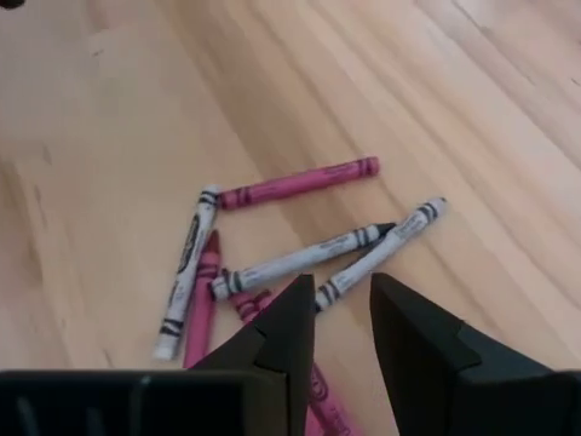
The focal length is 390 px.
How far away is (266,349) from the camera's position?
2.53 inches

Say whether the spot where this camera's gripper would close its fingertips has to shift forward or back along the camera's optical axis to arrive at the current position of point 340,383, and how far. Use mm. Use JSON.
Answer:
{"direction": "forward", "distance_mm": 51}

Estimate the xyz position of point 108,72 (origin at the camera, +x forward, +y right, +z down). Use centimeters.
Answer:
(23.2, -10.5, -8.4)

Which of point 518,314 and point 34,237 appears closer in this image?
point 518,314

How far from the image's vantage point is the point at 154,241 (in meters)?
0.188

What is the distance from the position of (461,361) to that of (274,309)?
0.121ft

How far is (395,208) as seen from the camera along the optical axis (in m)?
0.191

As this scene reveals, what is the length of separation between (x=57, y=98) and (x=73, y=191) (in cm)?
6.3

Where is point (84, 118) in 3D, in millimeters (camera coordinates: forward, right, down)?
(219, -112, -54)

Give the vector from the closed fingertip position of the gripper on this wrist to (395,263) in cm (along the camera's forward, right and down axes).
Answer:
(7.1, 3.2, 0.2)

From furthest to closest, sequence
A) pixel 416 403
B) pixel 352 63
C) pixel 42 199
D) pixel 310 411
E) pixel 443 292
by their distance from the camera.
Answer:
1. pixel 352 63
2. pixel 42 199
3. pixel 443 292
4. pixel 310 411
5. pixel 416 403

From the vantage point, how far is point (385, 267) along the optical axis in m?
0.179

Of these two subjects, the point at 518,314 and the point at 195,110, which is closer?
the point at 518,314

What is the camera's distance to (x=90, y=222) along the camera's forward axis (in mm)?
193

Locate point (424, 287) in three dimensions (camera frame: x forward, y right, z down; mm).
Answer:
(174, 60, 31)

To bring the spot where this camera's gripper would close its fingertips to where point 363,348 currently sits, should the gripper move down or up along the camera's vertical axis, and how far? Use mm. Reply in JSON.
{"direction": "down", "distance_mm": 36}

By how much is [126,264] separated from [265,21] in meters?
0.167

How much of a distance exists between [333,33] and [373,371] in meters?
0.193

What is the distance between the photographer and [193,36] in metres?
0.241

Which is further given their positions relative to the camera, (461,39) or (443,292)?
(461,39)

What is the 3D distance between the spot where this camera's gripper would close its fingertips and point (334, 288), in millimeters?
62

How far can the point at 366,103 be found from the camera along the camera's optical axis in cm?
21.7

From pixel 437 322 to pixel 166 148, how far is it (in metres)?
0.173

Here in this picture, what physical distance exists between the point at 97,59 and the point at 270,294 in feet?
0.575

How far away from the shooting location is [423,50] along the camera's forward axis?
0.232m

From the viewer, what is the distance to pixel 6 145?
0.699 feet

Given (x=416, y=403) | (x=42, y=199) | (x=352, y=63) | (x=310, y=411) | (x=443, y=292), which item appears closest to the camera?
(x=416, y=403)
